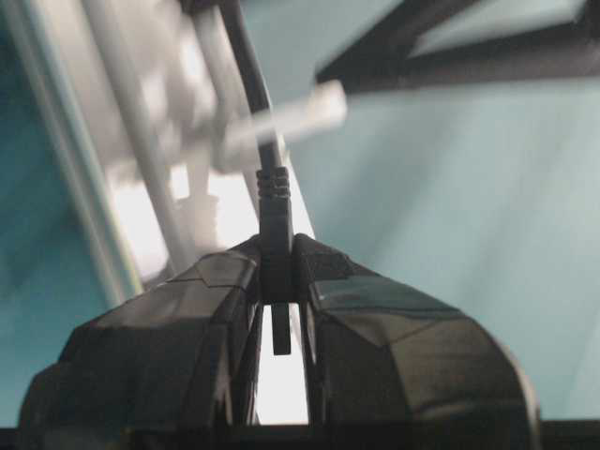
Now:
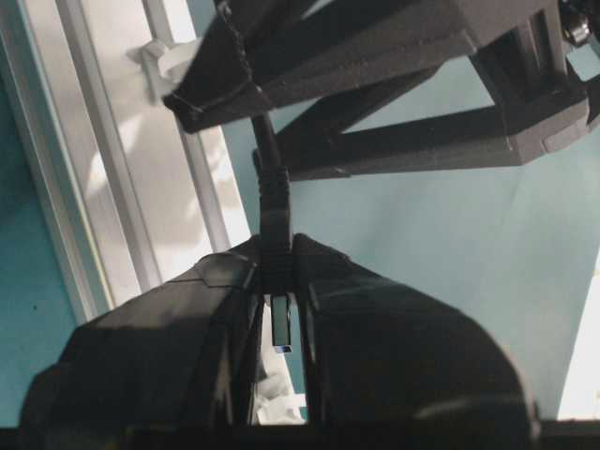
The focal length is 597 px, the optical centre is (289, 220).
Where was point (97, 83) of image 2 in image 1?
[153, 153]
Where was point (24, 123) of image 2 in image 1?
[78, 198]
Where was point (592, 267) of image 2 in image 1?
out of view
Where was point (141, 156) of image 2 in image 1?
[207, 230]
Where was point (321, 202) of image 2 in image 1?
[411, 244]
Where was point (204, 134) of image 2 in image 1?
hidden
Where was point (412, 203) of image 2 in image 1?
[514, 232]
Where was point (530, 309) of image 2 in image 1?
out of view
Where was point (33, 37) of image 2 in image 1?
[79, 109]
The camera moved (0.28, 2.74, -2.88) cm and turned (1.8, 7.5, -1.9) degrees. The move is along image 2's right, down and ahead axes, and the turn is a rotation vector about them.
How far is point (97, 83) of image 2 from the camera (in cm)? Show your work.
Same point in image 1: (153, 153)
Lens distortion: small
Corrected for the turn = (153, 153) rotated by (-1.8, -7.5, 1.9) degrees = (70, 164)
Parallax in y = 164 − 83 = 81 px
Pixels from centre = 164 − 220 = -56 px
Depth = (focal length × move down − pixels from centre × move ahead) / parallax = (597 × 2.74 − (-56) × (-2.88)) / 81 = (1635.78 − 161.28) / 81 = 1474.5 / 81 = 18.2 cm
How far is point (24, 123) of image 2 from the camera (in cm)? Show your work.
Same point in image 1: (78, 198)
Lens distortion: small
Corrected for the turn = (78, 198) rotated by (-1.8, -7.5, 1.9) degrees = (-14, 207)
Parallax in y = 207 − 123 = 84 px
Pixels from centre = 207 − 220 = -13 px
Depth = (focal length × move down − pixels from centre × move ahead) / parallax = (597 × 2.74 − (-13) × (-2.88)) / 84 = (1635.78 − 37.44) / 84 = 1598.34 / 84 = 19.0 cm
